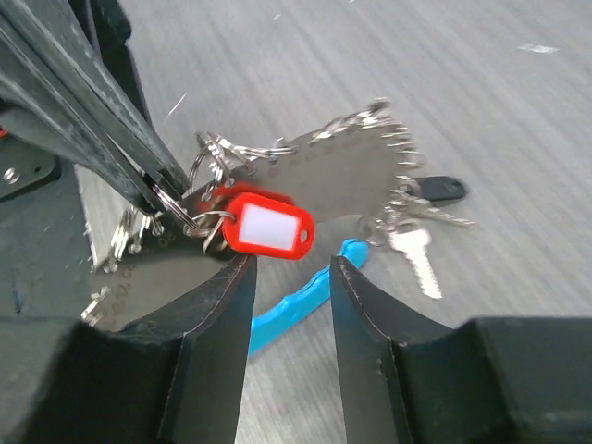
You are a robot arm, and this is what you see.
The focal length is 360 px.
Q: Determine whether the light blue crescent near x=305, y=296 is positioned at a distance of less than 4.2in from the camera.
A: nope
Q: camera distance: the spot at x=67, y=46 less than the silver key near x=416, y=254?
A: yep
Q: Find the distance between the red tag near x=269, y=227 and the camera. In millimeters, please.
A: The depth is 128mm.
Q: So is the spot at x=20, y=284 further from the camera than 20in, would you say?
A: nope
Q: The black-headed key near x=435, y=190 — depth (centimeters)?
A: The camera is 24cm from the black-headed key near x=435, y=190.
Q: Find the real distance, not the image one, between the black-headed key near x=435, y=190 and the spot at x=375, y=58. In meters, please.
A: 0.13m or so.
